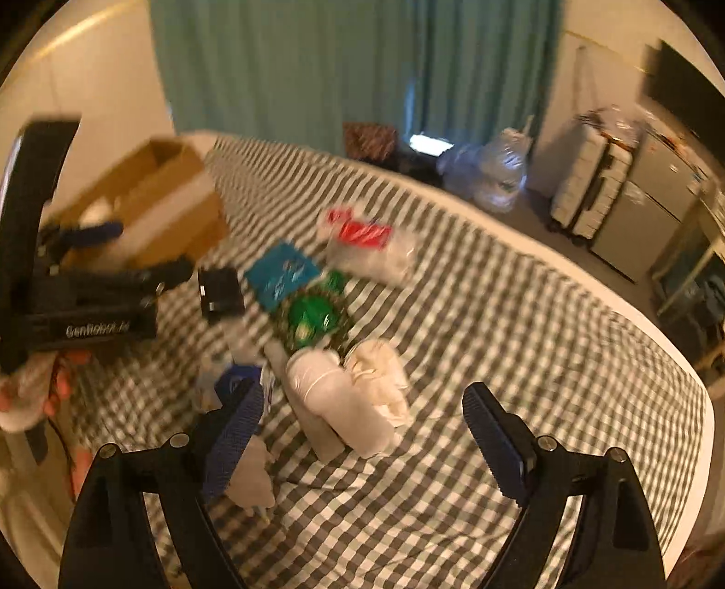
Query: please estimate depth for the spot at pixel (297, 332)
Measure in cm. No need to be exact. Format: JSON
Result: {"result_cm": 26}
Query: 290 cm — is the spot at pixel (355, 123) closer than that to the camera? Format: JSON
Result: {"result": true}
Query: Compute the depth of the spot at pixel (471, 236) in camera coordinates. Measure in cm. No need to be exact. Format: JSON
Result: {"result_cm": 32}
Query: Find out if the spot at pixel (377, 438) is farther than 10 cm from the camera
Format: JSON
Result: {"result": true}
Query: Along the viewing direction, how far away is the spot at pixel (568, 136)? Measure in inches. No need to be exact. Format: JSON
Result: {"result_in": 45}
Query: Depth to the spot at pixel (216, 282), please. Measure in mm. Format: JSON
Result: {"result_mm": 277}
